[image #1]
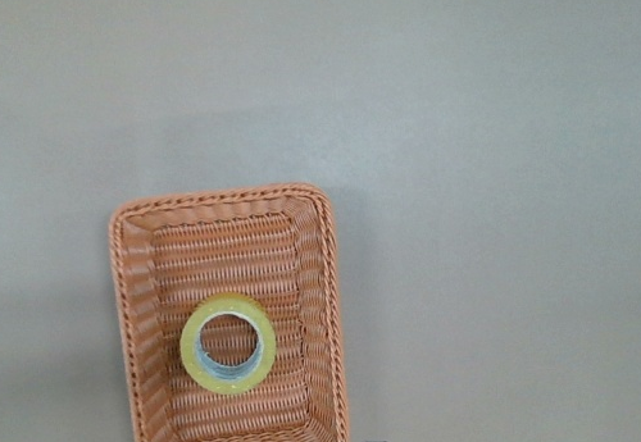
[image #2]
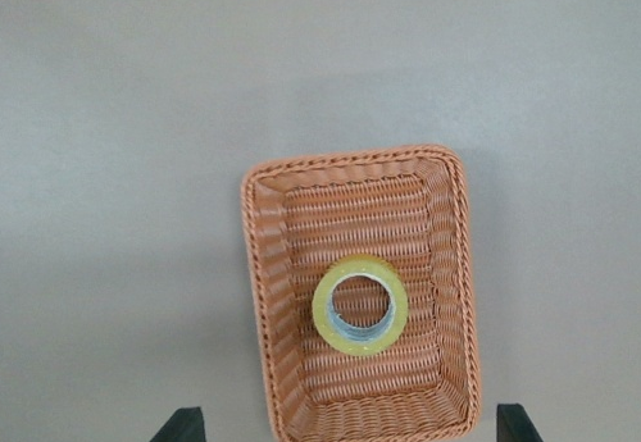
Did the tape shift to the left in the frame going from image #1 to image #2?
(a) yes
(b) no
b
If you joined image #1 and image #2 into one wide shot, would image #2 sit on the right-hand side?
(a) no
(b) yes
a
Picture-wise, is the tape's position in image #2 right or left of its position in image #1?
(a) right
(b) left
a
